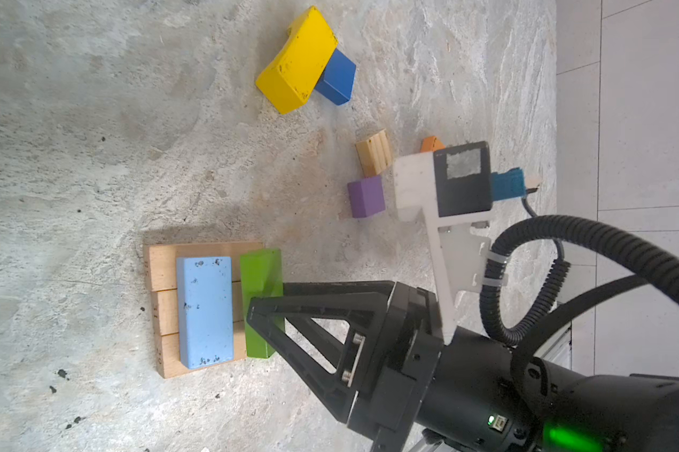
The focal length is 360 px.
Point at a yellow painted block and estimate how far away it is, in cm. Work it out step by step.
Position in the image: (289, 76)
Opposite edges: (281, 49), (321, 74)
Size in pixels = sqrt((321 - 281)^2 + (74 - 49)^2) = 47 px
Real size ≈ 3.1 cm
Depth = focal length * real size / size in pixels = 360 * 3.1 / 47 = 23.7 cm
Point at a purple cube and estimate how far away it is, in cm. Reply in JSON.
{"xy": [364, 190], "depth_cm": 30.8}
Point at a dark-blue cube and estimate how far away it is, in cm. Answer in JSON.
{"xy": [340, 72], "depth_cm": 28.1}
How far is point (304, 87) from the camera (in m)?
0.245
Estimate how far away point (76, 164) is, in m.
0.190
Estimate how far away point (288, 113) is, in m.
0.271
